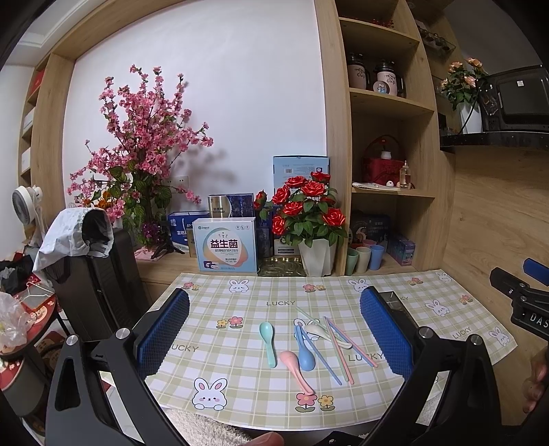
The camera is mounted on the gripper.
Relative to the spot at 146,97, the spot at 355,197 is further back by 0.319 meters.
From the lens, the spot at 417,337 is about 0.061 meters away.
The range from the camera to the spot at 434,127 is 0.625 meters.
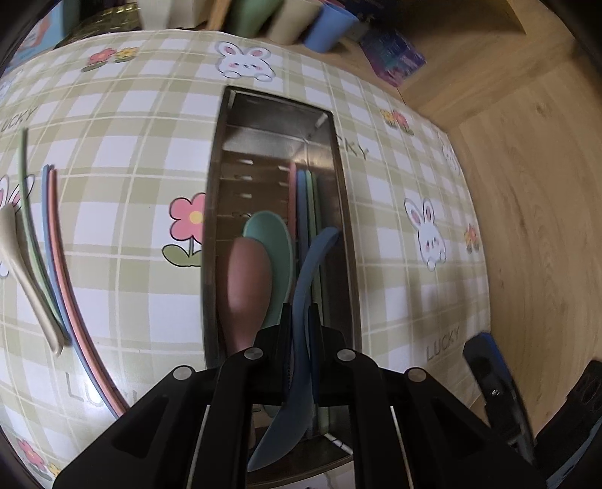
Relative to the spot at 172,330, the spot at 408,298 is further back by 0.096 meters.
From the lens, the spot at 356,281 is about 0.146 meters away.
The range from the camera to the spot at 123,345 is 0.108 meters.
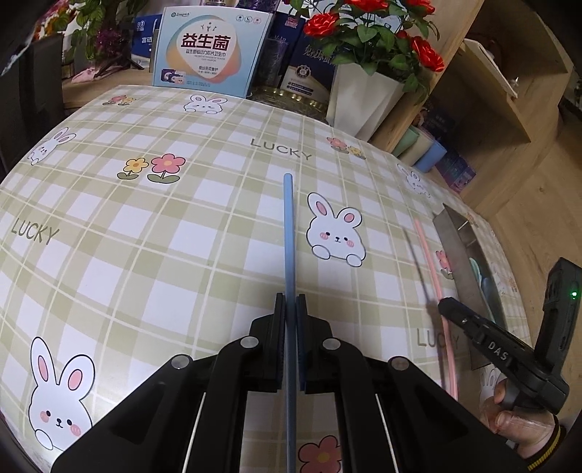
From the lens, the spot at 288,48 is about 0.462 meters away.
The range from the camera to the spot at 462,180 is 0.586 meters.
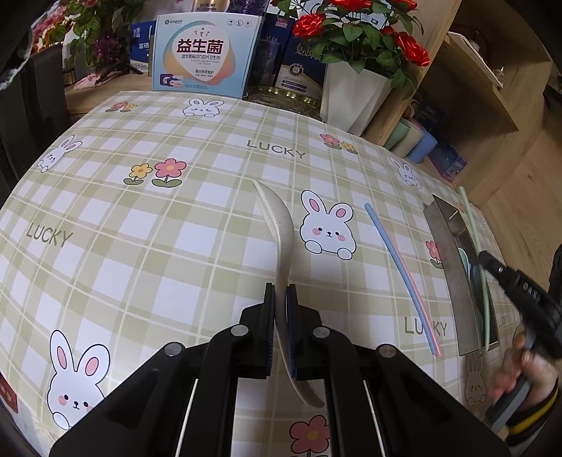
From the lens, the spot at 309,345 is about 0.069 meters away.
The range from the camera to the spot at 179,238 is 0.188 meters.
